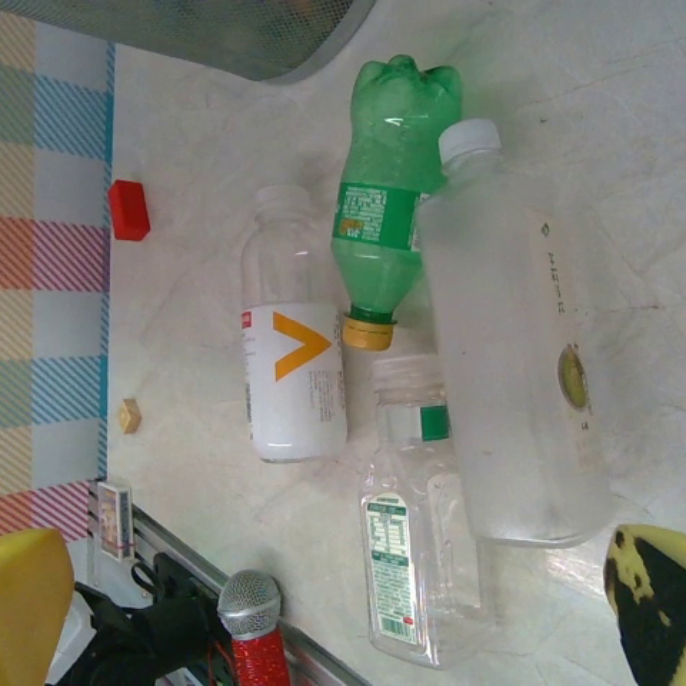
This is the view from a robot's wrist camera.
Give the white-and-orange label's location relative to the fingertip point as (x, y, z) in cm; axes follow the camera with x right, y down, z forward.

(-2.4, -1.7, 26.3)

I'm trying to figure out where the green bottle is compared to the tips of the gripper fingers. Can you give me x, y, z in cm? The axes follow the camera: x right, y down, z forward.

(3.0, -11.9, 20.5)

